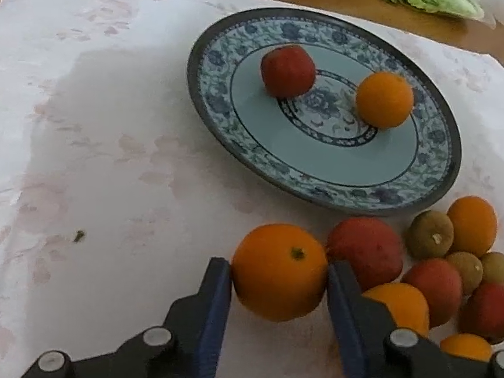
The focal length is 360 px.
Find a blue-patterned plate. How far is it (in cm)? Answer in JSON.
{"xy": [308, 144], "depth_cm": 19.3}
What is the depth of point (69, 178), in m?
0.148
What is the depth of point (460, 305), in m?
0.158
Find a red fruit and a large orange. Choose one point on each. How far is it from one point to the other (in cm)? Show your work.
Red fruit: at (289, 73), depth ≈ 19.1 cm
Large orange: at (279, 262), depth ≈ 11.4 cm
Offset across the image ≈ 8.5 cm
Depth offset = 19.1 - 11.4 = 7.7 cm
Distance = √(offset across the image² + depth offset²) = √(8.5² + 7.7²) = 11.5 cm
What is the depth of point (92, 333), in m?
0.114
